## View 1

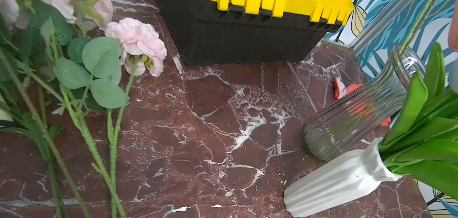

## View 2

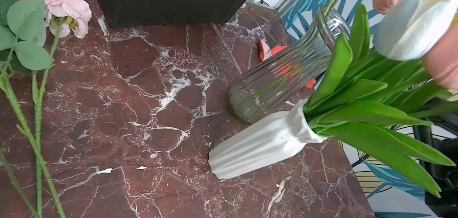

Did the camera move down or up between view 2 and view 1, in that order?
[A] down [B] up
B

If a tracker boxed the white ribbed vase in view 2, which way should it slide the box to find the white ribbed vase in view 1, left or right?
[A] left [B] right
B

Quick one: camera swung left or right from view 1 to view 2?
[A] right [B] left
A

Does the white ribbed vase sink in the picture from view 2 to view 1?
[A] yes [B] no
A

